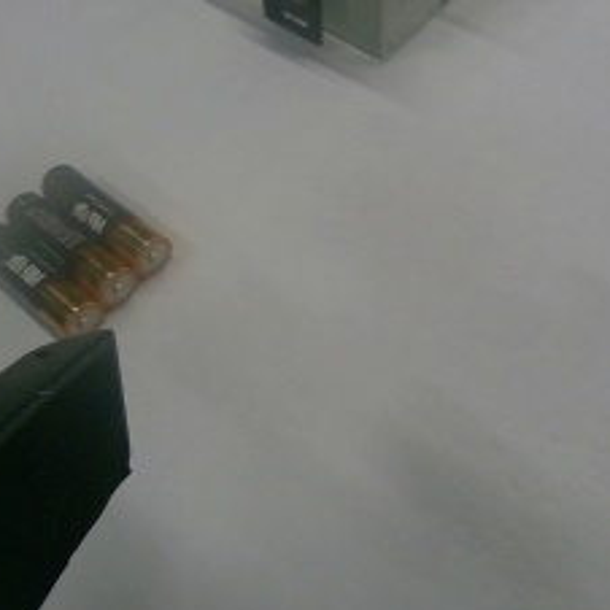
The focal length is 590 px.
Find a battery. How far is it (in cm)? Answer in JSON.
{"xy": [85, 203], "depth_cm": 18.6}
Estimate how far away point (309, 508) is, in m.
0.157
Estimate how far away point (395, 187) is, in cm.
19.8
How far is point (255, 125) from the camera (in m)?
0.214
